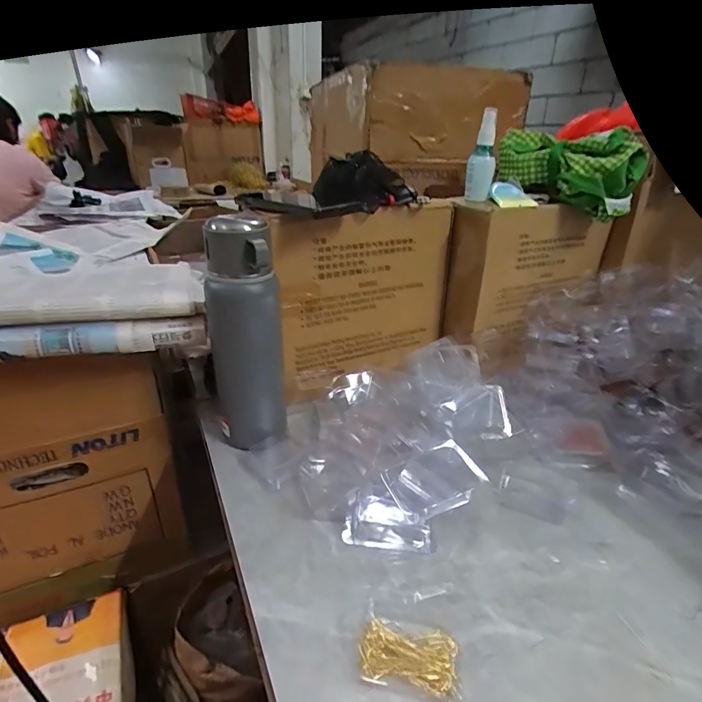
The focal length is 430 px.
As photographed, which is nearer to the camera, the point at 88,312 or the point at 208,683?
the point at 88,312

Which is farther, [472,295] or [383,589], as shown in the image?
[472,295]

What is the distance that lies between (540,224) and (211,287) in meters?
0.472

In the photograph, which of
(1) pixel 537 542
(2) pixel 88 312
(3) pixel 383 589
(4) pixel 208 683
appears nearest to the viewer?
(3) pixel 383 589

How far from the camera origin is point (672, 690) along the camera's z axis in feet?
1.001

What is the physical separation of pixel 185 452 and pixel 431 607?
850mm

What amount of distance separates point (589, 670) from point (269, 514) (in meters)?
0.307

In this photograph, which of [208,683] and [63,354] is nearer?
[63,354]

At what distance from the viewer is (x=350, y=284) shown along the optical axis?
24.00 inches

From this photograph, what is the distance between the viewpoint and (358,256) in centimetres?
59.3

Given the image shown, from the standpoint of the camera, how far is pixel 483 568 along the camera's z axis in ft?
1.292

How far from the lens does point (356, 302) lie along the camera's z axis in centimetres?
62.2

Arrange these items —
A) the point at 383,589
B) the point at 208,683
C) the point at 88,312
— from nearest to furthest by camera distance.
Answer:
the point at 383,589 < the point at 88,312 < the point at 208,683

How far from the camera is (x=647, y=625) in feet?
1.145

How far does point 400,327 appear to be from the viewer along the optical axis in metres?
0.685

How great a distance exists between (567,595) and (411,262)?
0.450 m

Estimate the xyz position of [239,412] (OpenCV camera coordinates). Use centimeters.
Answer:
(-14.5, 8.0, 56.4)

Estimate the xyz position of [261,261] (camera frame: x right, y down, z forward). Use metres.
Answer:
(-0.090, -0.090, 0.440)

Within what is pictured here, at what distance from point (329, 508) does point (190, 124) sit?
2.631 meters

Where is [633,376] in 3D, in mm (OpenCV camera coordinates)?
(426, 39, 638)

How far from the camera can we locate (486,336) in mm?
680

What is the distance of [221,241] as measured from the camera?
453 millimetres

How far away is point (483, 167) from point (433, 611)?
22.59 inches
